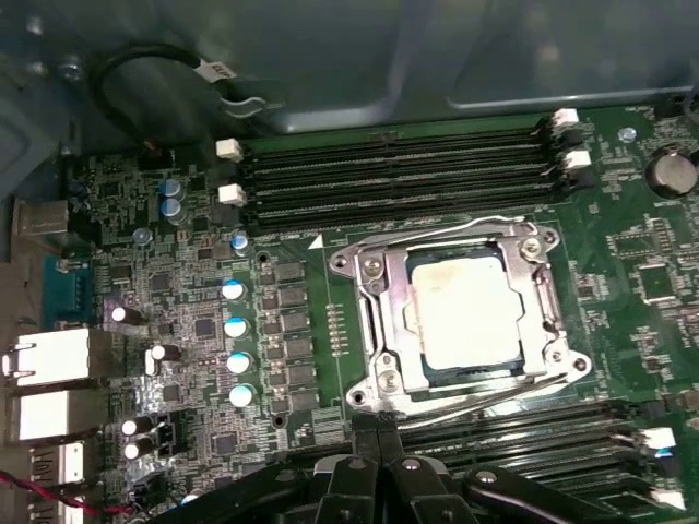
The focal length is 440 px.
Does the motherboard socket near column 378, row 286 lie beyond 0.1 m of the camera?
yes
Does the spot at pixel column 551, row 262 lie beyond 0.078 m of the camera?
yes
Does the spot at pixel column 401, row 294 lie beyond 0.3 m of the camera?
no
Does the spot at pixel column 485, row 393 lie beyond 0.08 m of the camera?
yes
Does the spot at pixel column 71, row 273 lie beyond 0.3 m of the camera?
no
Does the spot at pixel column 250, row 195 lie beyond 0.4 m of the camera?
no
